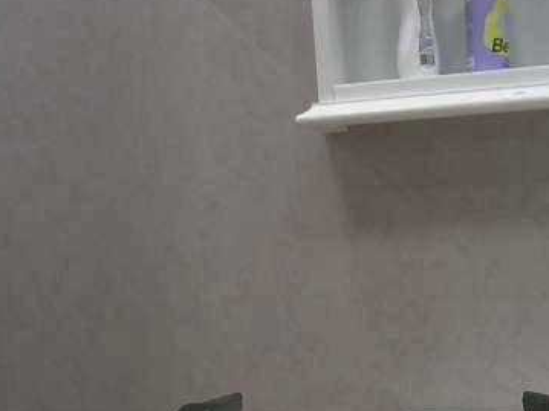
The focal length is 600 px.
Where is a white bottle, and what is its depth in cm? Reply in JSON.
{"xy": [419, 58], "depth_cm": 63.1}
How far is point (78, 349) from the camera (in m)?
0.848
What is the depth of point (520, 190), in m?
0.699
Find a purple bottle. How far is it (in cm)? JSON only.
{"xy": [488, 5], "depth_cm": 61.0}
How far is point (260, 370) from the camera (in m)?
0.799
